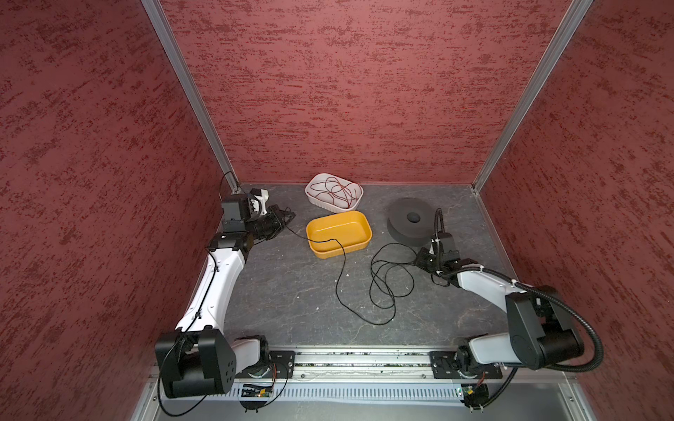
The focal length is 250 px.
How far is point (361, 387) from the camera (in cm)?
72.8
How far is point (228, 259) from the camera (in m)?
0.526
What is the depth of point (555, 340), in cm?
43.7
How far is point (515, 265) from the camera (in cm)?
100.9
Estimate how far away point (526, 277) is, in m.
0.941
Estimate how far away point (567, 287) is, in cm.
77.2
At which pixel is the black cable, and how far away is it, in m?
(364, 321), 0.837 m
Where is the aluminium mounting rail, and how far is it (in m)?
(319, 363), 0.772 m
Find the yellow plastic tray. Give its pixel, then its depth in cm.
(352, 230), 106.8 cm
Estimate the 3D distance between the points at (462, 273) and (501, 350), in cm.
17.4
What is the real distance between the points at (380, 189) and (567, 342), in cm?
88.3
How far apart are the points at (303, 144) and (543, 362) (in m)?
0.992
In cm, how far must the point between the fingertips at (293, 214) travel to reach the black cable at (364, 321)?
42.0
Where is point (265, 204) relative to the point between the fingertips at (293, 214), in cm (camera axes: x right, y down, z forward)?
-6.6, -3.2, -7.5
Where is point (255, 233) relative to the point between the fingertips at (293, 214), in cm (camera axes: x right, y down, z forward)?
-7.3, 4.5, -13.7
